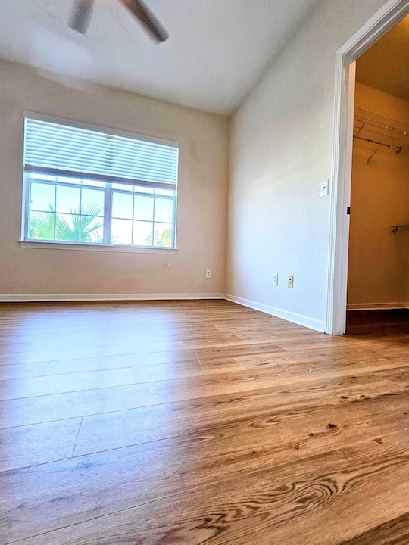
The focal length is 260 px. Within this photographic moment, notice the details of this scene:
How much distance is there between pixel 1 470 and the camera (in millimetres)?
612

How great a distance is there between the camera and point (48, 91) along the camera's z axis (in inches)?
115

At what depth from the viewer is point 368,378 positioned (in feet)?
3.60

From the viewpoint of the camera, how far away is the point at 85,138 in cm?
308

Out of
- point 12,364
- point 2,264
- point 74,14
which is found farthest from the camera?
point 2,264

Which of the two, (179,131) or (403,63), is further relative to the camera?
(179,131)

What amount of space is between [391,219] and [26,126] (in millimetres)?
4405

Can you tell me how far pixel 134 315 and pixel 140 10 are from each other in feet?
7.91

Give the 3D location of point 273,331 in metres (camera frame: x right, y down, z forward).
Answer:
(0.51, 0.43, 1.88)

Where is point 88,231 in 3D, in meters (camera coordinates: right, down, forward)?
(-1.38, -0.50, 3.15)

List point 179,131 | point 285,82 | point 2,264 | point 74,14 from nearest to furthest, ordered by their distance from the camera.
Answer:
point 74,14, point 285,82, point 2,264, point 179,131

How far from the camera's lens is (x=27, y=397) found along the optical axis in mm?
937

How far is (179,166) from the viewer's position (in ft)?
11.2

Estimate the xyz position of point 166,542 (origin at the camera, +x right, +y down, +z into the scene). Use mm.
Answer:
(-63, 454, 443)

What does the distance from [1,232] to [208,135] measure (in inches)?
108

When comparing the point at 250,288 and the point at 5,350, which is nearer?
the point at 5,350

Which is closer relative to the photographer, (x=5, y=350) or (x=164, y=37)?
(x=5, y=350)

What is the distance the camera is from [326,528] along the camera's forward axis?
0.46m

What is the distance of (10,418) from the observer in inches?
31.8

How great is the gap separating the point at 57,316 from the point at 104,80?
8.82 ft

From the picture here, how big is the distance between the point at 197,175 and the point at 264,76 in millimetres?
1342

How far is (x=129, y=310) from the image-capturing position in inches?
102

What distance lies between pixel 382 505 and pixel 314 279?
63.5 inches
